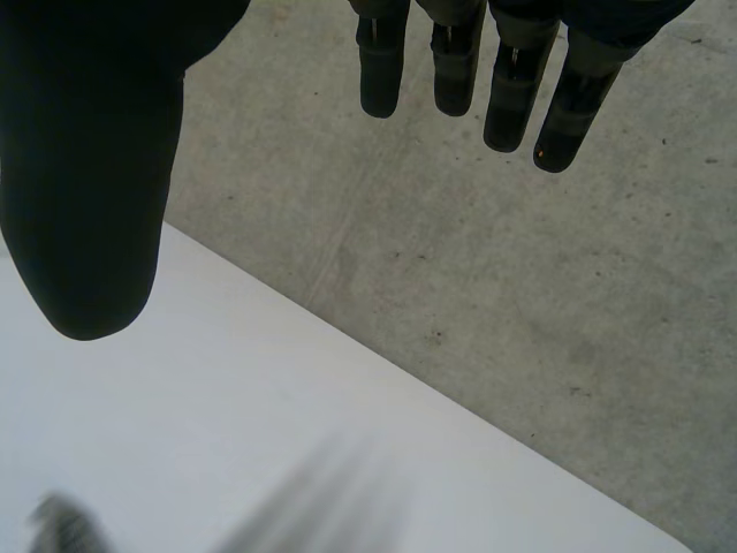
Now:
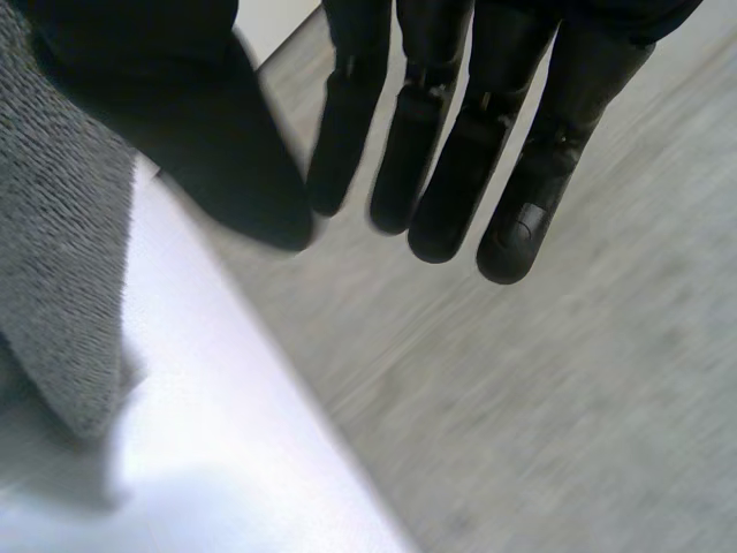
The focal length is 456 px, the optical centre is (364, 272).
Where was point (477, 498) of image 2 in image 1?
[440, 313]
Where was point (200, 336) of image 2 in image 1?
[174, 276]
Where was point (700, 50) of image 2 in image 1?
out of view
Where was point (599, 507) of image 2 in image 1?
[528, 281]
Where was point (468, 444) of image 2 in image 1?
[420, 277]
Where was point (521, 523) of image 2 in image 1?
[477, 317]
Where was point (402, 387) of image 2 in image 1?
[355, 255]
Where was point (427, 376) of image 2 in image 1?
[372, 238]
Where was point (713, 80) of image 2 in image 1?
out of view
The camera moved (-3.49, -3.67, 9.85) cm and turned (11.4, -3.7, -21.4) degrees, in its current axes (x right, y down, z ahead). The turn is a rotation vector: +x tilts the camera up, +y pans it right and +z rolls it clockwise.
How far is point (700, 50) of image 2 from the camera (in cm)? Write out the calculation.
Same point in image 1: out of view, so can't triangulate
Depth: about 58.3 cm
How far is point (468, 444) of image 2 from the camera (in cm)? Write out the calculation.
Same point in image 1: (420, 277)
Lens distortion: small
Without the rotation = (420, 277) rotated by (-11.4, 3.7, 21.4) degrees = (428, 394)
Parallax in y = 394 - 444 = -50 px
Pixels from centre = 394 - 272 = 122 px
Depth = (focal length * move down - pixels from centre * move ahead) / parallax = (456 * (-3.67) - 122 * 9.85) / (-50) = (-1673.52 - 1201.7) / (-50) = -2875.22 / (-50) = 57.5 cm
